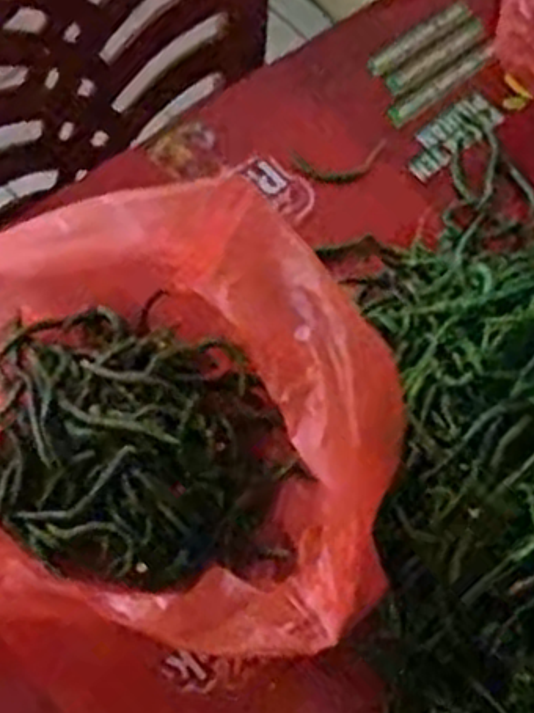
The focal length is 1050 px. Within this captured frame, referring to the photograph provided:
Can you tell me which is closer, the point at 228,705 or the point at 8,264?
the point at 8,264

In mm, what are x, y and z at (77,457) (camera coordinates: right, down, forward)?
(-114, 61, 628)

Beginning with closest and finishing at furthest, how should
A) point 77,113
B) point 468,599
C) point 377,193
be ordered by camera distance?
point 468,599 < point 377,193 < point 77,113

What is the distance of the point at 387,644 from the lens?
24.07 inches

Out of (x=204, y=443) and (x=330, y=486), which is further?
(x=204, y=443)

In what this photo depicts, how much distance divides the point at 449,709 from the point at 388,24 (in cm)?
56.7

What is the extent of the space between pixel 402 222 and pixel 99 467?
0.33 meters

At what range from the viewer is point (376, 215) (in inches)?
32.31

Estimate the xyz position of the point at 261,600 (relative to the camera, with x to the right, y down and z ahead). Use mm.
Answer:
(-3, 127, 537)

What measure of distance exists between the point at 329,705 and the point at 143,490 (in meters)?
0.17

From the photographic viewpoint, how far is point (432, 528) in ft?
2.00

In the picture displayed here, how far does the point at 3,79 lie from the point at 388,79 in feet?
1.01

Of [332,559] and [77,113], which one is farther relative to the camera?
[77,113]

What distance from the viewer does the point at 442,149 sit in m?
0.84

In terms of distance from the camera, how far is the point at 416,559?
61.1 centimetres

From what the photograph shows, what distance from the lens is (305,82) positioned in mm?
860

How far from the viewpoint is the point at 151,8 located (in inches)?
36.46

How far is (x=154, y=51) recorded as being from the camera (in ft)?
3.13

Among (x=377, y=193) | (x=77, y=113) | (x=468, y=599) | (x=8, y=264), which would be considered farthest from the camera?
(x=77, y=113)

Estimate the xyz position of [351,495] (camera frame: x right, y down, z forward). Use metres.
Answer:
(0.043, 0.072, 0.536)

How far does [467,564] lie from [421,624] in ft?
0.15

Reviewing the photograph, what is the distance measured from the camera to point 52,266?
537 millimetres

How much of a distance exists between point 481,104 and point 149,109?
0.30 meters
